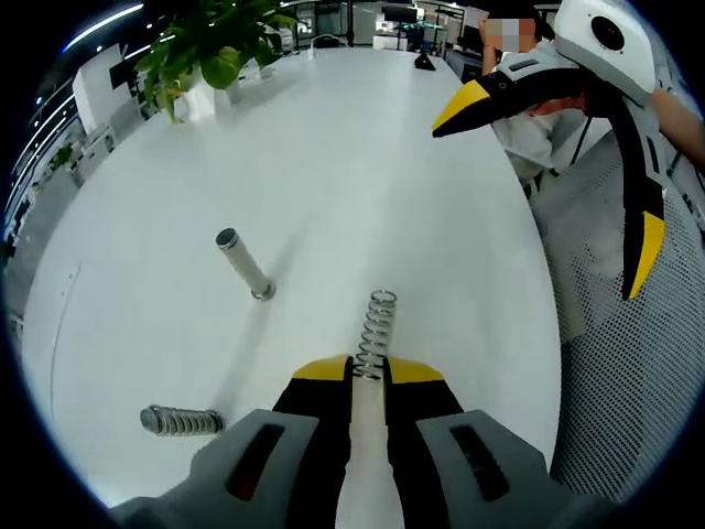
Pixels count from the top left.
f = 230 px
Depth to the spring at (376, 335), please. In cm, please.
13.1 centimeters.
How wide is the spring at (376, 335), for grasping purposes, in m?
0.016 meters.
